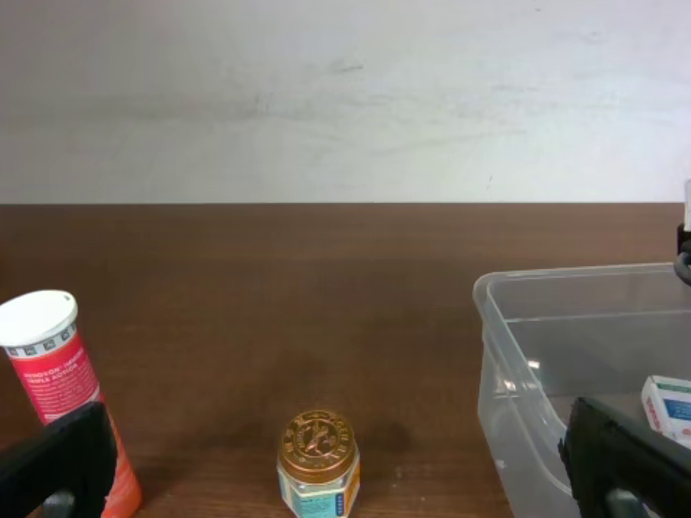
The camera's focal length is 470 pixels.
Query: Tell me how far the end effector's fingertips are from the small gold-lidded jar. I need it in mm.
Result: Around 156 millimeters, I'd say.
Query: Left or right of the claw is the container at [590, 328]?
Result: Looks like right.
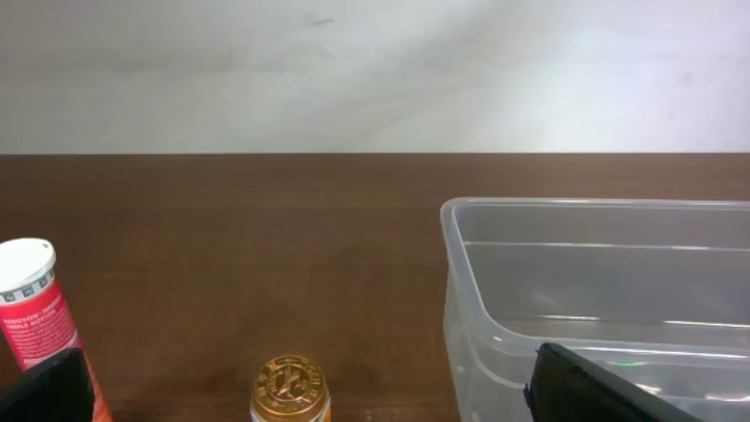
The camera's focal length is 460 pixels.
Query: Tell me how far the end effector's fingertips are from the container at [614, 278]. I need it in mm.
Result: Around 304 millimeters, I'd say.
Query: Left or right of the claw is the small gold-lidded jar?
Result: Looks like left.
